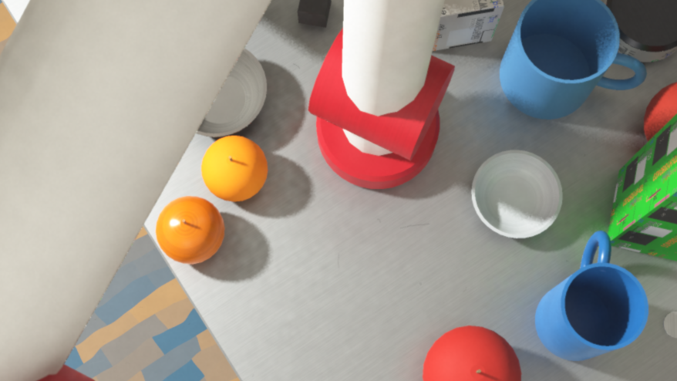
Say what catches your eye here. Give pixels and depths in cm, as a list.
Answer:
- block (314, 9): 94.1 cm
- bowl (517, 193): 92.0 cm
- mug (563, 52): 95.4 cm

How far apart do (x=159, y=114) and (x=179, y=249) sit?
0.57 meters

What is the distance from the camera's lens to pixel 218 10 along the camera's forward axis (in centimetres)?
30.0

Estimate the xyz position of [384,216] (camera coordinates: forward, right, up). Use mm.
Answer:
(919, 43, -24)

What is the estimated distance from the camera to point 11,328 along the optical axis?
30.8 cm

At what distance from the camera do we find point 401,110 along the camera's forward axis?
2.572ft

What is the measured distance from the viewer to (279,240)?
0.91m

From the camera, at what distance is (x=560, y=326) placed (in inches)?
31.72

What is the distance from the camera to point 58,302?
31.4cm

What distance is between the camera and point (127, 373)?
1741mm

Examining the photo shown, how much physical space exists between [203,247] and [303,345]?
0.417 feet

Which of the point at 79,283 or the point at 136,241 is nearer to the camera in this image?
the point at 79,283

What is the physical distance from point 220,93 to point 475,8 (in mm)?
253

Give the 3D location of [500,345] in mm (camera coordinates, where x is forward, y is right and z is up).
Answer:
(824, 135, -129)

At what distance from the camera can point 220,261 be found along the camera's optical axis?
90.9 centimetres

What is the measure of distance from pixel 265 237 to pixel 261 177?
0.201 feet

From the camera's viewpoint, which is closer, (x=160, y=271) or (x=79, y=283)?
(x=79, y=283)
